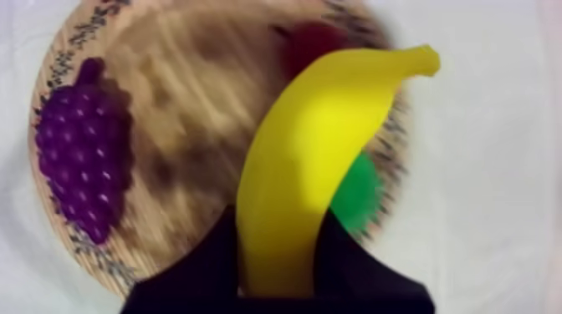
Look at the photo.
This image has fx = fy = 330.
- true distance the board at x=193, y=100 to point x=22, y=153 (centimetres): 16
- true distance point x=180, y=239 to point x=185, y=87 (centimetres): 12
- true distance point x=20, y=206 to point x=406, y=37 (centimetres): 36
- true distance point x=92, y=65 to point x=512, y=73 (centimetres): 38
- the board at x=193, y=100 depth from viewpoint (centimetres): 23
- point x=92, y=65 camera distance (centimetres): 19
